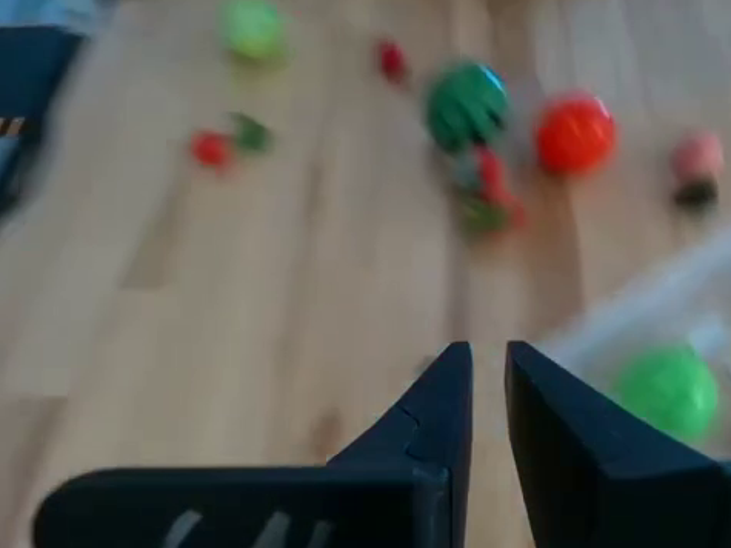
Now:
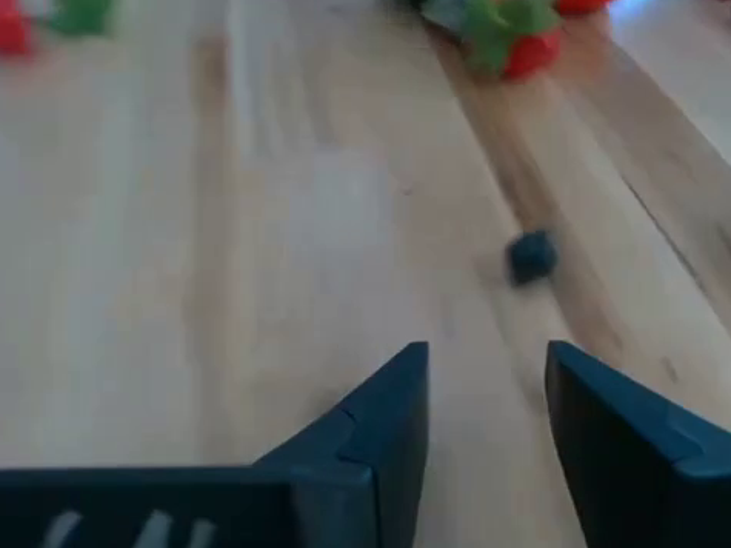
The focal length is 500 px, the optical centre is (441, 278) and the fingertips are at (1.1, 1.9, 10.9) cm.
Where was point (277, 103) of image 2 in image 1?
[344, 227]
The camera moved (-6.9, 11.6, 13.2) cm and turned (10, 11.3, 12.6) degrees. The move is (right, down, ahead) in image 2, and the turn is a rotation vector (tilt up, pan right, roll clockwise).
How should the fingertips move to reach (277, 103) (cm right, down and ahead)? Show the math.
Same point in image 1: (344, 227)
Lens distortion: small
Corrected for the turn = (344, 227) rotated by (-10, -11.3, -12.6) degrees = (237, 349)
Shift in y = 349 - 103 = 246 px
Pixels from centre = 349 - 278 = 71 px
Depth = (focal length * move down - pixels from centre * move ahead) / shift = (500 * 11.6 - 71 * 13.2) / 246 = (5800 - 937.2) / 246 = 4862.8 / 246 = 19.8 cm
Right of the camera = (x - centre x) * depth / focal length = (277 - 441) * 19.8 / 500 = -6.5 cm
Down from the camera = (y - centre y) * depth / focal length = (103 - 278) * 19.8 / 500 = -6.9 cm
Offset = (right, down, depth) - fingertips = (-6.5, -6.9, 19.8) - (1.1, 1.9, 10.9) = (-7.6, -8.8, 8.9) cm
Is that point where the fingertips would close? no
